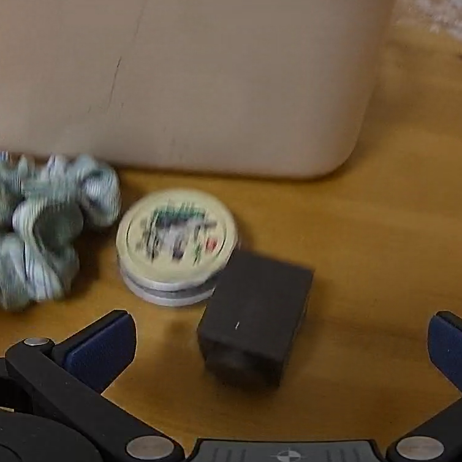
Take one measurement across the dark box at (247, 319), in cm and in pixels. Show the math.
Actual span ≈ 3.4 cm
Edges: (206, 305), (296, 336)
Span in pixels = √((296 - 206)² + (336 - 305)²) = 95 px
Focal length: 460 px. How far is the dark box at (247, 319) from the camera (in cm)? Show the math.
Distance = focal length · actual span / span in pixels = 460 · 3.4 / 95 = 16.5 cm
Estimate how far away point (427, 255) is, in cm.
22.3
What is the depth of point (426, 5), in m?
0.435
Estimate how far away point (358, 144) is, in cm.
27.3
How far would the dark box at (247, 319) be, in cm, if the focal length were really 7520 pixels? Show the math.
Distance = focal length · actual span / span in pixels = 7520 · 3.4 / 95 = 269.1 cm
